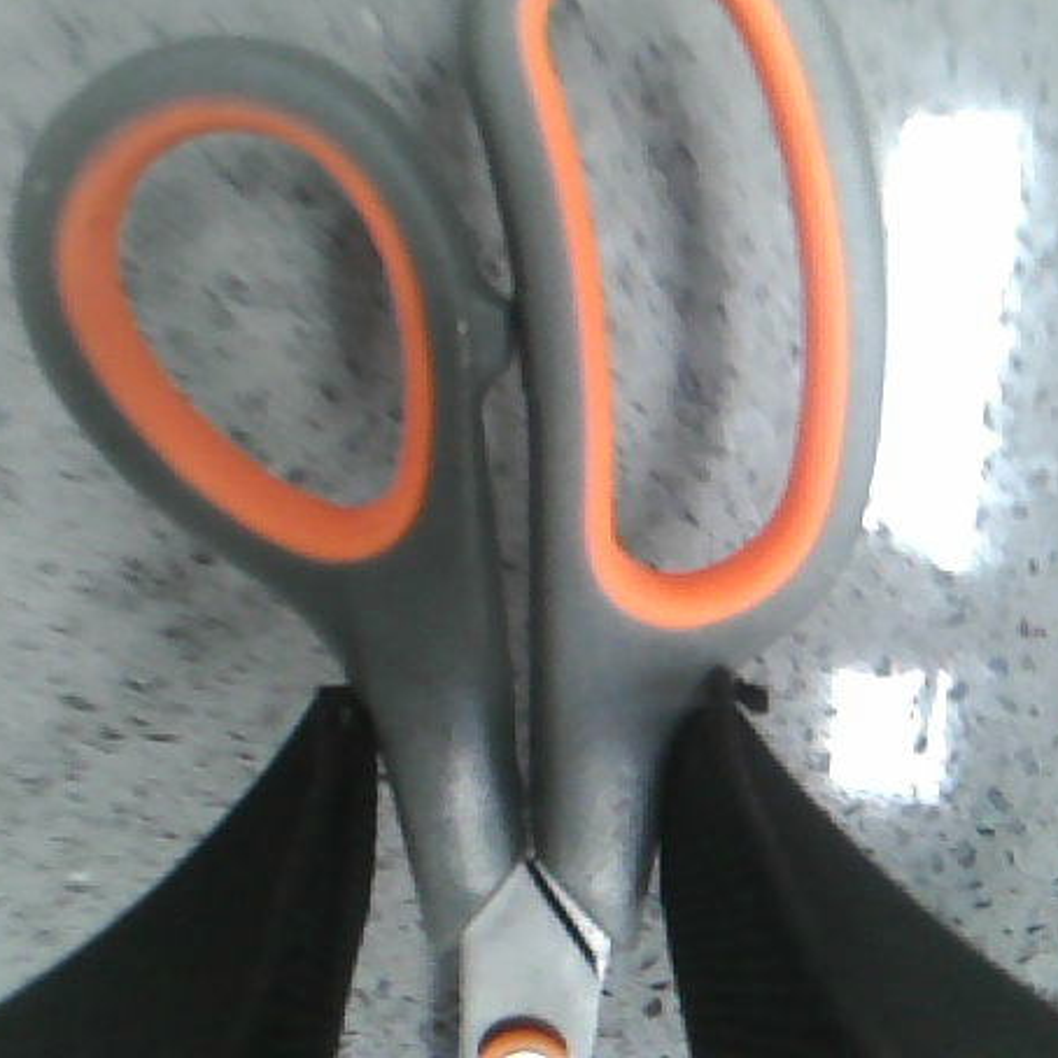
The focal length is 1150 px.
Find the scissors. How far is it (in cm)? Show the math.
Pixel: (532, 870)
Opposite edges: (288, 600), (879, 240)
Apparent span = √((879 - 288)² + (600 - 240)²) = 692 px
Actual span ≈ 6.5 cm
Distance from the camera = focal length · actual span / apparent span = 1150 · 6.5 / 692 = 10.8 cm
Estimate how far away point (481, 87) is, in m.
0.103
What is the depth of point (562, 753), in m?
0.104
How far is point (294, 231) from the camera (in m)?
0.158
